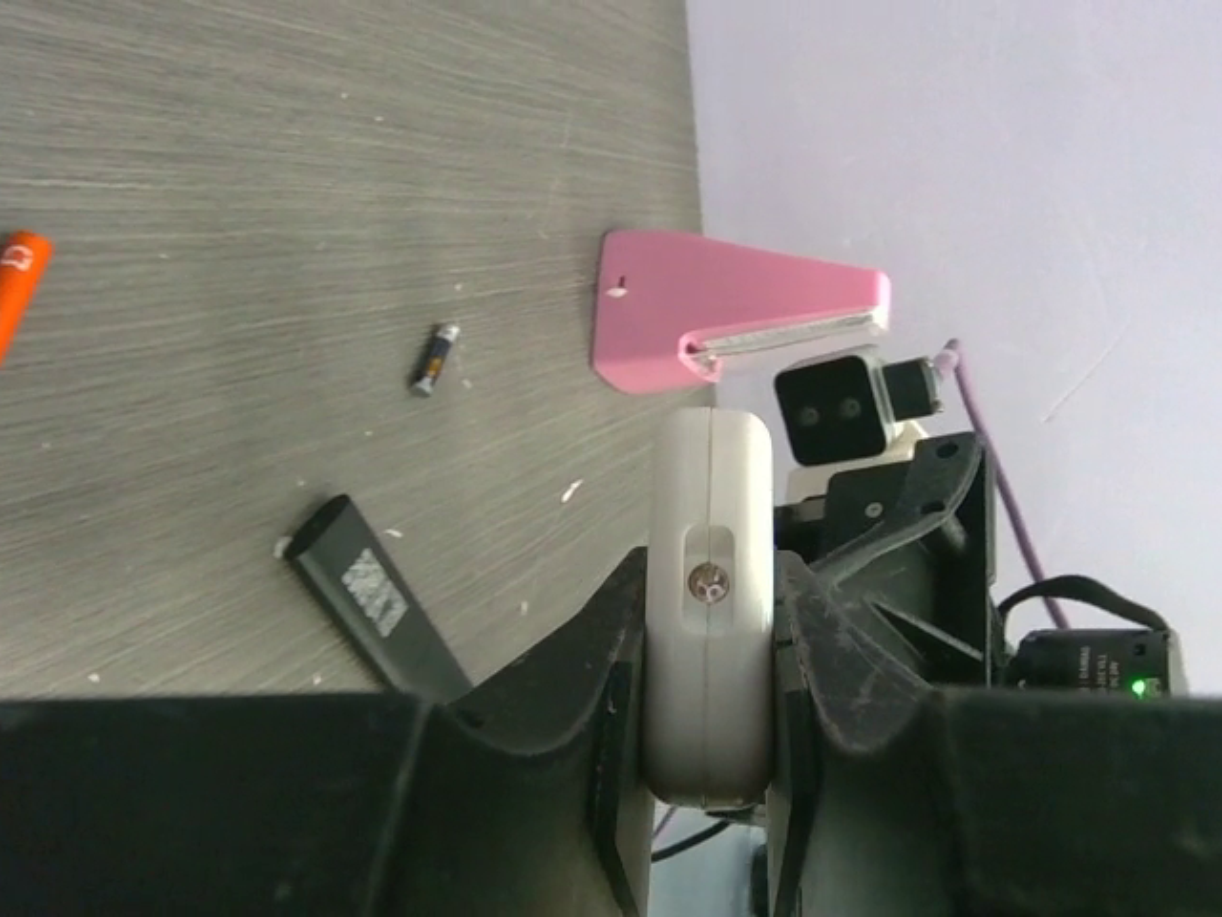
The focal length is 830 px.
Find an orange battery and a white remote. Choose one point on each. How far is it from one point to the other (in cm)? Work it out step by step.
Orange battery: pixel (25, 256), depth ≈ 24.4 cm
White remote: pixel (711, 543), depth ≈ 10.8 cm
Offset across the image ≈ 21.9 cm
Depth offset = 24.4 - 10.8 = 13.6 cm
Straight-line distance = √(offset across the image² + depth offset²) = √(21.9² + 13.6²) = 25.8 cm
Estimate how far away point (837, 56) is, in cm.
72.2
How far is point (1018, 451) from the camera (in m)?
0.757
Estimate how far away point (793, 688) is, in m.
0.083
